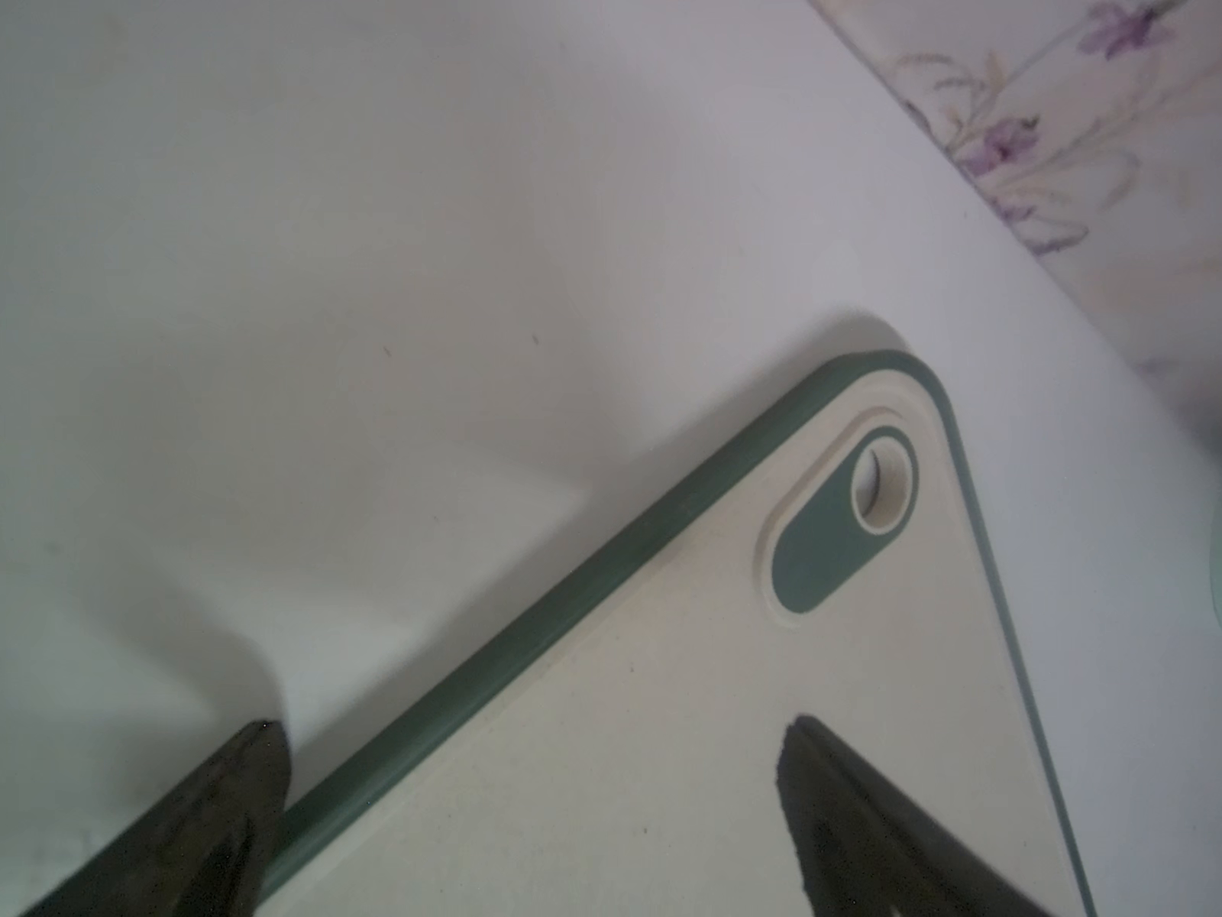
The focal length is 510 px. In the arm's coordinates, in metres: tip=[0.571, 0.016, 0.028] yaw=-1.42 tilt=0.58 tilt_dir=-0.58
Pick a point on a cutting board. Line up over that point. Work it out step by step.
Cutting board: at (567, 785)
Going straight down, the gripper lands at: (502, 691)
Gap right in the picture ≈ 0.015 m
Gap up in the picture ≈ -0.025 m
Picture right, in the arm's axes = (cos(yaw), sin(yaw)) = (cos(-1.42), sin(-1.42)) = (0.150, -0.989)
Picture up, in the arm's axes = (-sin(yaw), cos(yaw)) = (0.989, 0.150)
Move = gap right × picture right + gap up × picture up = 0.015 × (0.150, -0.989) + (-0.025) × (0.989, 0.150) = (-0.022, -0.019) m
Target = tip + move = (0.571, 0.016) + (-0.022, -0.019) = (0.549, -0.003) m
Distance to move = √((-0.022)² + (-0.019)²) = 0.029 m
Lined up to begin with (within 0.02 m)? 0.029 ≥ 0.02, so no
